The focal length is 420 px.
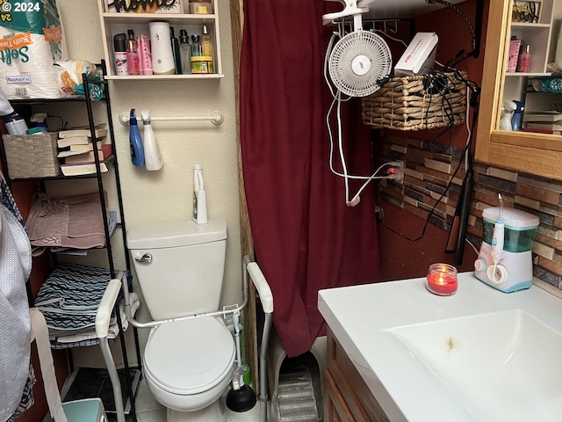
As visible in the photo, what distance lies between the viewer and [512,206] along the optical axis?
1201 millimetres

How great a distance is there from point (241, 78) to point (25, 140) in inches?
30.9

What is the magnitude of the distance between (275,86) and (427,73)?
0.54 m

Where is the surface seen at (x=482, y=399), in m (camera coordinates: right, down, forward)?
(0.44, 0.41, 0.92)

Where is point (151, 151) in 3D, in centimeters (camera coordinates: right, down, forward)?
(-56, -25, 182)

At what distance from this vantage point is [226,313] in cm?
189

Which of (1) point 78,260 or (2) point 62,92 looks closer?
(2) point 62,92

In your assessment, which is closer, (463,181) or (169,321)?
(463,181)

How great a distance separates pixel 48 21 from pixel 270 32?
787 mm

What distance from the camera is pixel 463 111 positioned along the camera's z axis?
4.29 ft

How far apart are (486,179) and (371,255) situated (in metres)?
0.68

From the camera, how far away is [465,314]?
105 centimetres

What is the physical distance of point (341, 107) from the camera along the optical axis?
1658 millimetres

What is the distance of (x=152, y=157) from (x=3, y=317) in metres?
0.95

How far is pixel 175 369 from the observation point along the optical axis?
1557mm

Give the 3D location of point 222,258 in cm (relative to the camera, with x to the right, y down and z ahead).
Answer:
(-26, 21, 189)

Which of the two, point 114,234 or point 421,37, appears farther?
point 114,234

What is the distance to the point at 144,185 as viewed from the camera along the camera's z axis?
195 centimetres

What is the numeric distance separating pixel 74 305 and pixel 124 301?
0.23m

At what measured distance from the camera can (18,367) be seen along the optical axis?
3.53 ft

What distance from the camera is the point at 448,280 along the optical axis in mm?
1153
